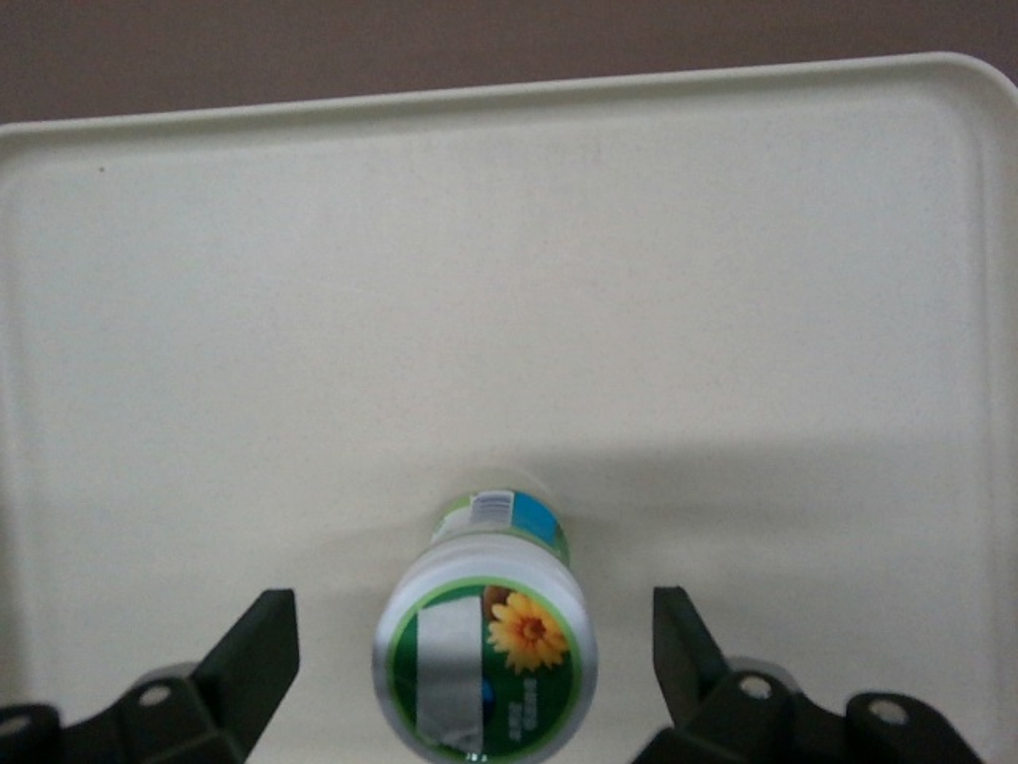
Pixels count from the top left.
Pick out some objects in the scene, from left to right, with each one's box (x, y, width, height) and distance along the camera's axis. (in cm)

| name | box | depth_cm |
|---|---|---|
| white tray | [0, 56, 1018, 708] | 22.5 |
| white plastic bottle | [372, 490, 224, 274] | 14.5 |

